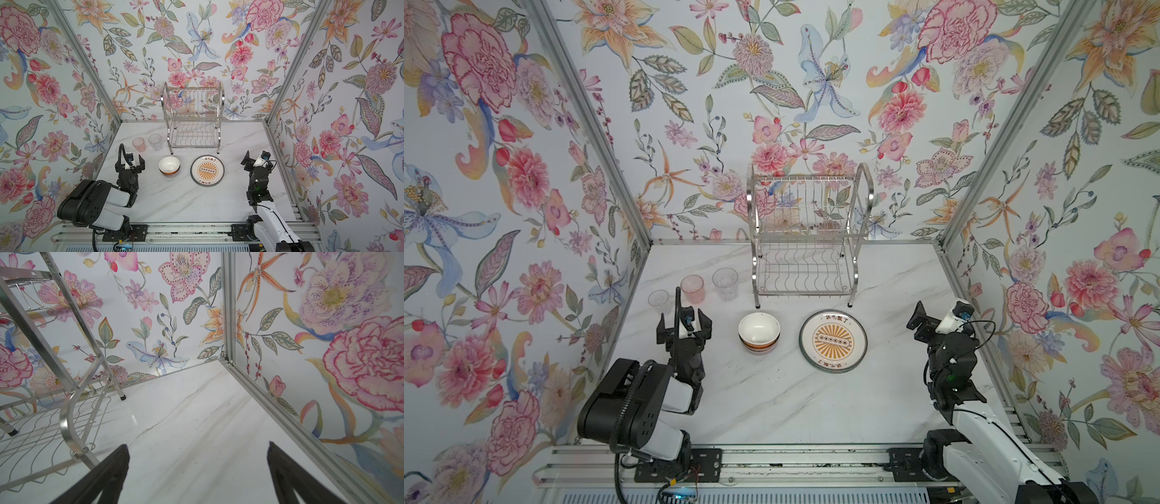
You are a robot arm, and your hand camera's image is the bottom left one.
Find the depth of the rack seen at (65, 424). Use cm.

around 21.8 centimetres

What is the distance between the camera and the spot at pixel (245, 434), in cm?

around 30.2 centimetres

So how far away from us is the spot at pixel (317, 283) in this picture, in cm?

around 24.1 centimetres

